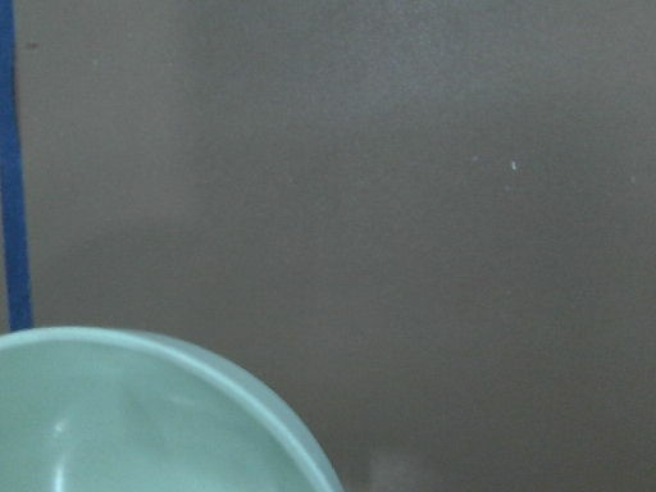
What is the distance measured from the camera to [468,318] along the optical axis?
0.200 m

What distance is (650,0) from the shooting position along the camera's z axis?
0.652ft

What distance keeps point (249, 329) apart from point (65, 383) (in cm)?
6.2

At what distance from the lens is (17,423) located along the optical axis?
0.173m

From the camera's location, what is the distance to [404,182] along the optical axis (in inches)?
8.06

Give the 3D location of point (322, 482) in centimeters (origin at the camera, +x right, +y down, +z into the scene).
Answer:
(-0.2, 6.6, 16.2)

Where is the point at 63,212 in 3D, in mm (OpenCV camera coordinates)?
(-99, -13, 218)

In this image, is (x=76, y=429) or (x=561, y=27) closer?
(x=76, y=429)

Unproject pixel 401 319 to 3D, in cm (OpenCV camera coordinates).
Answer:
(2.5, 2.5, 20.3)

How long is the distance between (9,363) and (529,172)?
0.172 m

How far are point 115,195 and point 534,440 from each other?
0.555 ft

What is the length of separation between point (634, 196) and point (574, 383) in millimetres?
64

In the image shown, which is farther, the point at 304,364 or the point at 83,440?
the point at 304,364

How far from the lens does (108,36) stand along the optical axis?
219 millimetres

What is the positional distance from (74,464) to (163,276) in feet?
0.225

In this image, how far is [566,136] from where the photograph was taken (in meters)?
0.199

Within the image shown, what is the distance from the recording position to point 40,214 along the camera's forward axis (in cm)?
21.9

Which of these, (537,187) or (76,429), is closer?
(76,429)

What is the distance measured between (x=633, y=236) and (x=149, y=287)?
0.166 m

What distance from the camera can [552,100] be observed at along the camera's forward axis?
20.1 centimetres

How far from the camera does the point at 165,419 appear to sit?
180mm
